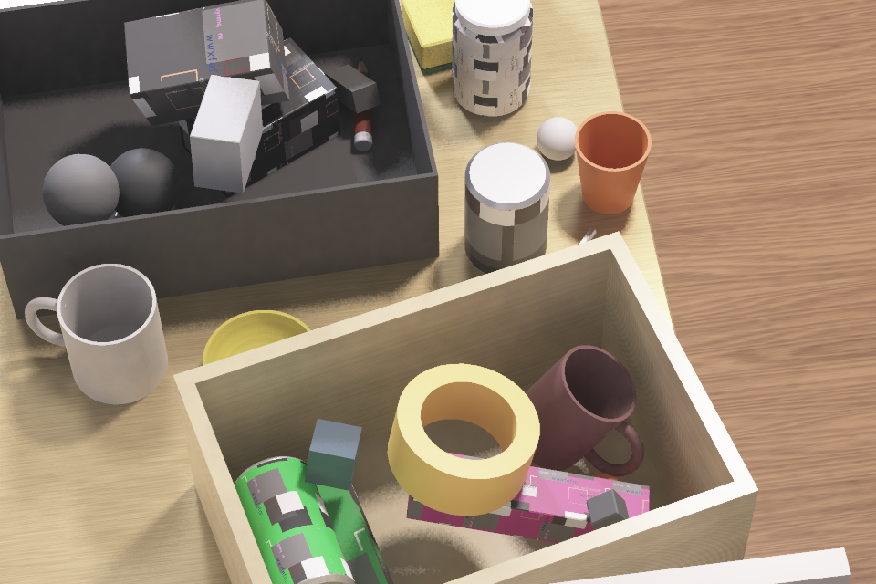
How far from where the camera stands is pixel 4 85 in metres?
2.124

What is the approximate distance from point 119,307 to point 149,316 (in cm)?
8.9

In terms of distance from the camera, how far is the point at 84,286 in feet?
6.310

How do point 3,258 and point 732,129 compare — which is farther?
point 732,129

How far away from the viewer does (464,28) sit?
2.037 meters

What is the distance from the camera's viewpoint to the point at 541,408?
1.813 m

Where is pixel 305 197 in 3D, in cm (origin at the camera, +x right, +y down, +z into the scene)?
(-11.3, -8.1, 192.4)

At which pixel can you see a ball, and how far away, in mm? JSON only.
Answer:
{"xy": [557, 138], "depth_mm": 2062}

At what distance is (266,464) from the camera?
177.8 centimetres

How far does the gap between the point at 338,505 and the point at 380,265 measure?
0.938 ft

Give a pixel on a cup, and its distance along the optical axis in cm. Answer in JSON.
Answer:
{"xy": [611, 160], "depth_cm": 206.6}

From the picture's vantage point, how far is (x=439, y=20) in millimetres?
2138

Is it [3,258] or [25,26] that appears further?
[25,26]

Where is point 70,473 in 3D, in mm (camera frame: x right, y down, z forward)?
(-311, 153, 1906)

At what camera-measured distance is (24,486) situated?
1.898 metres

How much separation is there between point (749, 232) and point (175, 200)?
117.6 cm

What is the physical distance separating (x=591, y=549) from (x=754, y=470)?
1154mm

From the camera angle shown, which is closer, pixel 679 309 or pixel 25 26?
pixel 25 26

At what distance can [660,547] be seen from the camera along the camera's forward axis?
1711 mm
